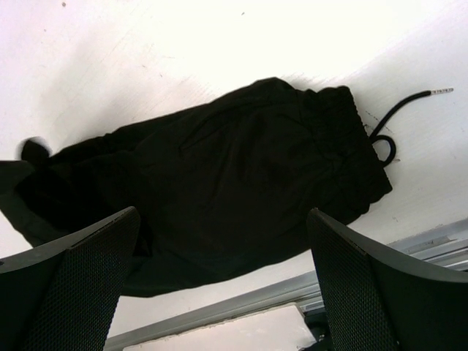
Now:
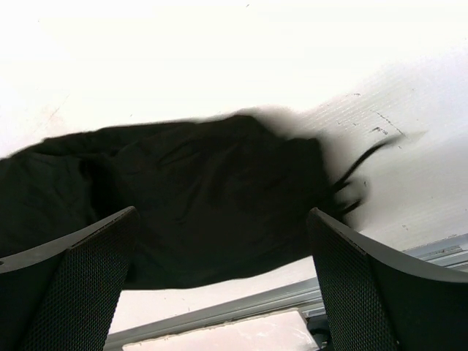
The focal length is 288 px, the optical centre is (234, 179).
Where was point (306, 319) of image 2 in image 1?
[304, 313]
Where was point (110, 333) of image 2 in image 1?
[111, 335]
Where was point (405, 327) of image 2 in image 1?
on the gripper
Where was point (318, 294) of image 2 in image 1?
[316, 289]
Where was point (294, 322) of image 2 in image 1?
[292, 317]
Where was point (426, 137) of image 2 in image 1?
[411, 133]
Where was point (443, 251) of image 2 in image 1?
[432, 242]
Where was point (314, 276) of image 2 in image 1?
[311, 271]
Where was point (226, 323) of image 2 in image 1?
[225, 321]
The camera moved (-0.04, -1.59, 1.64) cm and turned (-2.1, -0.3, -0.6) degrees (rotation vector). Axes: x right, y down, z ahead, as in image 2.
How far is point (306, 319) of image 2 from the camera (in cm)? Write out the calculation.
Match in image 1: (304, 313)
Lens distortion: small
Corrected for the turn = (304, 313) rotated by (2.1, 0.3, 0.6) degrees = (303, 301)
Shift in y = 301 - 319 = -18 px
Pixels from centre = 301 - 179 = 122 px
Depth = (focal length * move down - pixels from centre * move ahead) / shift = (288 * (-1.59) - 122 * 1.64) / (-18) = (-457.92 - 200.08) / (-18) = -658 / (-18) = 36.6 cm
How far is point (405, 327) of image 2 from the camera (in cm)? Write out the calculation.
Match in image 1: it moves with the camera, so can't triangulate
Estimated depth ≈ 6.6 cm
